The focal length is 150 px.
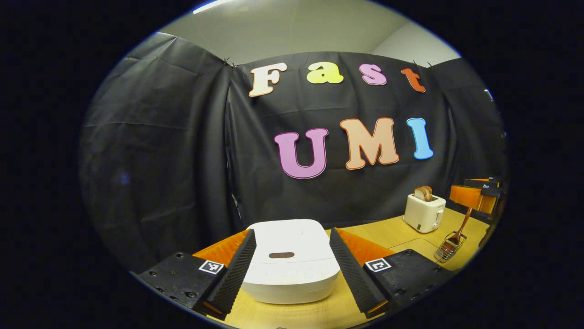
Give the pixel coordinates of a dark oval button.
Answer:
(281, 255)

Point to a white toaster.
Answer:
(424, 212)

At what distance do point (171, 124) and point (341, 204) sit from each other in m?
0.93

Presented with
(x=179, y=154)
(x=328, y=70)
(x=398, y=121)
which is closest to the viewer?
(x=179, y=154)

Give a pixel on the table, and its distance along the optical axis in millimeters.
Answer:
[388, 230], 491 millimeters

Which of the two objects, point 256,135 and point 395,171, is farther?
point 256,135

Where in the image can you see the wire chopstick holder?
(449, 250)

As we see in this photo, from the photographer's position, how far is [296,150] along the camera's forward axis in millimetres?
782

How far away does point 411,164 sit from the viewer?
0.62 meters

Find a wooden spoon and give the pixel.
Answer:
(461,226)

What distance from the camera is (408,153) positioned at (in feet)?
2.04

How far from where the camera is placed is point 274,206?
0.80 metres

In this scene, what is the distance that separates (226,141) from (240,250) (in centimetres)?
82.3

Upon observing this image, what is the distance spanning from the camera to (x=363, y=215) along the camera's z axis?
0.71m

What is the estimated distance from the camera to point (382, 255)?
0.07 m

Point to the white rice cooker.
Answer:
(292,269)

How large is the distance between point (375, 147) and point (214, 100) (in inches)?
38.76

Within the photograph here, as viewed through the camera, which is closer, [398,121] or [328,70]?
[398,121]

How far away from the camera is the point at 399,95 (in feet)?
1.99

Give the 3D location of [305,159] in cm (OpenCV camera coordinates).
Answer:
(7.8, -4.2, 77.6)

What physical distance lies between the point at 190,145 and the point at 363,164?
0.85 metres

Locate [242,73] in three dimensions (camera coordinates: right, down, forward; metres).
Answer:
(-0.380, -0.827, 0.882)

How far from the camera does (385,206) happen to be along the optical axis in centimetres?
67.3
